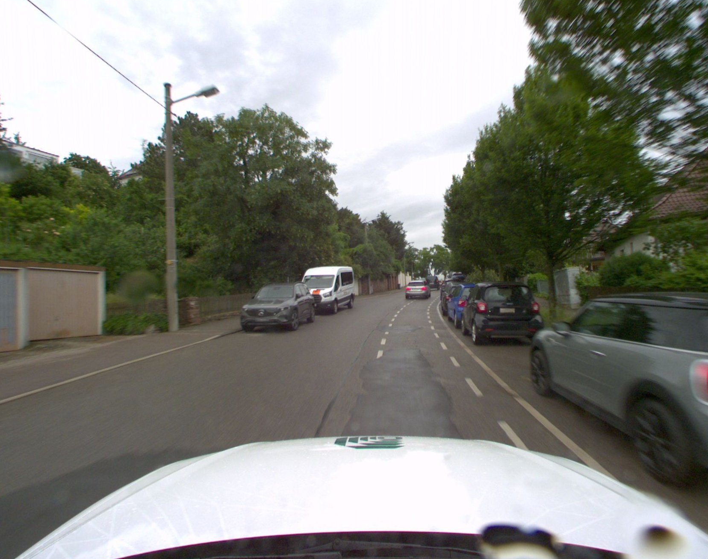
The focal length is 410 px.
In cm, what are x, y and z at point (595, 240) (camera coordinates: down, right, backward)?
(-124, 781, -1322)

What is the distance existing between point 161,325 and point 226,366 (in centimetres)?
721

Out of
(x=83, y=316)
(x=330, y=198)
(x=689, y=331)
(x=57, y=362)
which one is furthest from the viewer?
(x=330, y=198)

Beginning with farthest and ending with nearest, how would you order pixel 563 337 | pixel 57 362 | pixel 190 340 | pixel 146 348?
pixel 190 340 > pixel 146 348 > pixel 57 362 > pixel 563 337

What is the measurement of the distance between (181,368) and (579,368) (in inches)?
274

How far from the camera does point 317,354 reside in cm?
936

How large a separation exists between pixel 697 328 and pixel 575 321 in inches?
67.6

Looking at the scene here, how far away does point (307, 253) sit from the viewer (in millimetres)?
28726

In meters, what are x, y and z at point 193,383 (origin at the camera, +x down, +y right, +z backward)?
(1.68, -2.61, -6.80)

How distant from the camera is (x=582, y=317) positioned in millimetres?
4852

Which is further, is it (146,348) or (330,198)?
(330,198)

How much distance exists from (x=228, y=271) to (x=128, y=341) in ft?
51.5

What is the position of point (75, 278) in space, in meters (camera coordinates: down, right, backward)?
(-0.04, -9.14, -13.80)

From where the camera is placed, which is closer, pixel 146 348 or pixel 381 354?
pixel 381 354

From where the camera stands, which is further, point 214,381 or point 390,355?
point 390,355

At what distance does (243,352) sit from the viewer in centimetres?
991

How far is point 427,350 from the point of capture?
939cm

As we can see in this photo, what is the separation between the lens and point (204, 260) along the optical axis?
104 ft

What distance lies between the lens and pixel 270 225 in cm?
2414

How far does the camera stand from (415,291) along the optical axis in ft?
104

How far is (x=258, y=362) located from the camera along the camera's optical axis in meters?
8.57

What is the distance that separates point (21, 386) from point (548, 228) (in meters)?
11.8

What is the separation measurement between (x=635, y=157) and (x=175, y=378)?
863 centimetres
